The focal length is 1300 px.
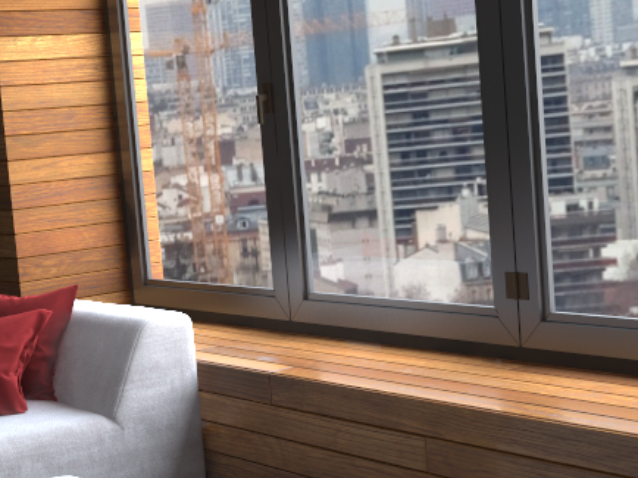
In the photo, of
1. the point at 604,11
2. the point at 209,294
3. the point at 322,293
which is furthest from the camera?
the point at 209,294

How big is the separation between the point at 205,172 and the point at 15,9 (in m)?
0.93

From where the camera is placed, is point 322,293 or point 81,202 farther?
point 81,202

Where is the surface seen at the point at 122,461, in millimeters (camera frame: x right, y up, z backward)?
(-548, -621, -3601)

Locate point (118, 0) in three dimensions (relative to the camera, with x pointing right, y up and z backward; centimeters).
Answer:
(-74, 88, -477)

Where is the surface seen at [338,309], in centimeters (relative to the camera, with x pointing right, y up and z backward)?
(6, -22, -400)

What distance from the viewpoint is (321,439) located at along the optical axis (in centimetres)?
340

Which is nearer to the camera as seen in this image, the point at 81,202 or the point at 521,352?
the point at 521,352

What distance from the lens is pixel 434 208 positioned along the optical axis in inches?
144

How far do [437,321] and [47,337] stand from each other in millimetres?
1173

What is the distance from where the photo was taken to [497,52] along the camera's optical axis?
339 cm

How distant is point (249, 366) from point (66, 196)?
4.74ft

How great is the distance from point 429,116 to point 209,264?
1.21 m

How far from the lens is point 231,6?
14.0 ft

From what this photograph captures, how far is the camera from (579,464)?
9.01ft

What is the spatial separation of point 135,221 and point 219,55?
820 mm

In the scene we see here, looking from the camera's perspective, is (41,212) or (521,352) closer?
(521,352)

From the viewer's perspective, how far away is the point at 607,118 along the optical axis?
318 cm

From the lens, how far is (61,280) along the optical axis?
15.6 feet

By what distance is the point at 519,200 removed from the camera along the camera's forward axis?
134 inches

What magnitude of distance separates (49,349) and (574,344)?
157 centimetres

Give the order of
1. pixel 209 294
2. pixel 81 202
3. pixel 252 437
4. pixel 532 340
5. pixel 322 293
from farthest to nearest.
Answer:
pixel 81 202
pixel 209 294
pixel 322 293
pixel 252 437
pixel 532 340

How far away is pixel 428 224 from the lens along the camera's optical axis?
3.68 meters
